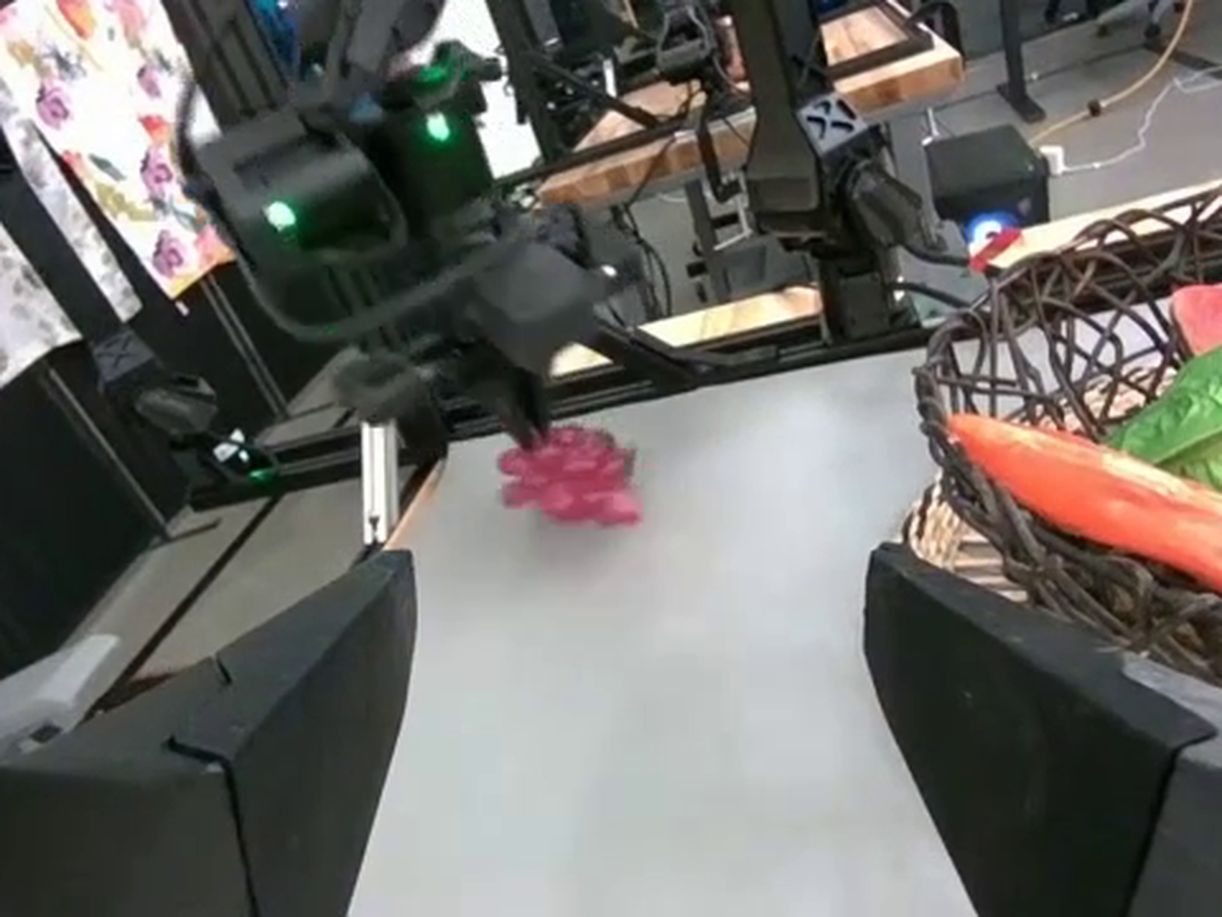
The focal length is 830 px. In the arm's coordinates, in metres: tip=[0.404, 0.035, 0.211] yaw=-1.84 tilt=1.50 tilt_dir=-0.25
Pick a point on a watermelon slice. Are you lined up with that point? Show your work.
Watermelon slice: at (1220, 314)
Spot straight below the gripper: below the picture
Error right in the picture ≈ 0.234 m
Error up in the picture ≈ 0.242 m
Picture right, in the arm's axes = (cos(yaw), sin(yaw)) = (cos(-1.84), sin(-1.84)) = (-0.266, -0.964)
Picture up, in the arm's axes = (-sin(yaw), cos(yaw)) = (0.964, -0.266)
Move = error right * picture right + error up * picture up = 0.234 * (-0.266, -0.964) + 0.242 * (0.964, -0.266) = (0.171, -0.290) m
Goal = tip + move = (0.404, 0.035) + (0.171, -0.290) = (0.575, -0.255) m
Distance to move = sqrt(0.171^2 + (-0.290)^2) = 0.337 m
Lined up (within 0.02 m)? 0.337 >= 0.02, so no
